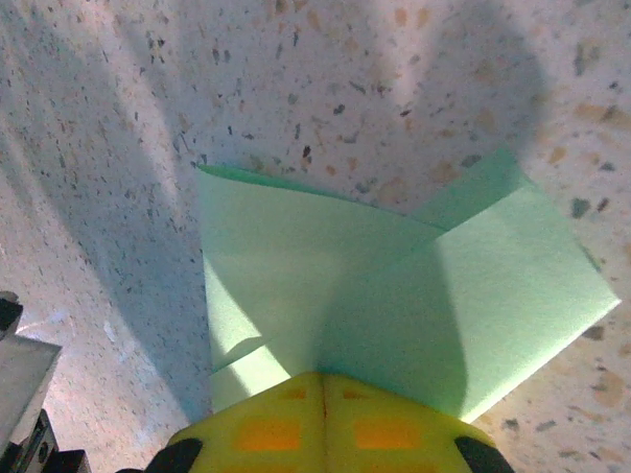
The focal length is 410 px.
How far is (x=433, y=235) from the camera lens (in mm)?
65

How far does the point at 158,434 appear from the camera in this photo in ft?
0.566

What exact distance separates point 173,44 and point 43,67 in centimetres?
7.1

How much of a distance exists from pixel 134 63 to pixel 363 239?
7.2cm

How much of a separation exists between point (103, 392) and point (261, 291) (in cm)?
15.4

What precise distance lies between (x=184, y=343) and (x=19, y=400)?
0.068m

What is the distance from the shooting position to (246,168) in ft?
0.285

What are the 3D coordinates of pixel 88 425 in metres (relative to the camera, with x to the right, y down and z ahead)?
(-0.137, 0.114, 0.245)

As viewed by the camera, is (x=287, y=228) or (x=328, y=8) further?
(x=287, y=228)

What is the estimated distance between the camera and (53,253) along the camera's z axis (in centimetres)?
18.2

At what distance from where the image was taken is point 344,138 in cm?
6.9

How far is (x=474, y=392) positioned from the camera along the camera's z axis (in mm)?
69

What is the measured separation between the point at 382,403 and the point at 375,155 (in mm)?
44

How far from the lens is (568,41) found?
46mm

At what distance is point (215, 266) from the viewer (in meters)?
0.104

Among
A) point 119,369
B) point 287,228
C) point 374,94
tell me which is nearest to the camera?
point 374,94

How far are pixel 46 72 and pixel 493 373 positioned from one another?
0.498 feet

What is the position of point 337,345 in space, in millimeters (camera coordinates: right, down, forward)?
(5, 23, 87)

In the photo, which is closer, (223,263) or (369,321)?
(369,321)

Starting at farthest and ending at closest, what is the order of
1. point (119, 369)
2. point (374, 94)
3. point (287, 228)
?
point (119, 369) > point (287, 228) > point (374, 94)

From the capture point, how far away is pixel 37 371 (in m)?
0.069

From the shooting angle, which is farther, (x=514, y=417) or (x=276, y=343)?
(x=276, y=343)

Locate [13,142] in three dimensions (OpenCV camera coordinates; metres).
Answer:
(-0.125, -0.039, 0.170)
